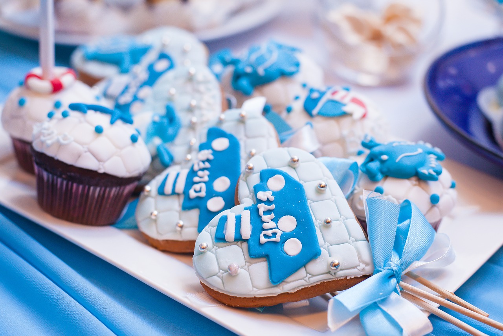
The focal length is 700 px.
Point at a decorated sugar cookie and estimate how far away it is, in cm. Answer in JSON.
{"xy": [281, 235], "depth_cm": 34.7}
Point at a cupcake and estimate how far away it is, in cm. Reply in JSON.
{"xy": [88, 163], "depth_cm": 37.8}
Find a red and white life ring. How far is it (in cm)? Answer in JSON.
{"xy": [51, 84], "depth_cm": 42.2}
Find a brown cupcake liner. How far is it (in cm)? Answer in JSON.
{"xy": [80, 192], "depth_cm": 39.1}
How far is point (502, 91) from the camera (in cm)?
48.9
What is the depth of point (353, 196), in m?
0.378
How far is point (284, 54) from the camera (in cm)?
45.9
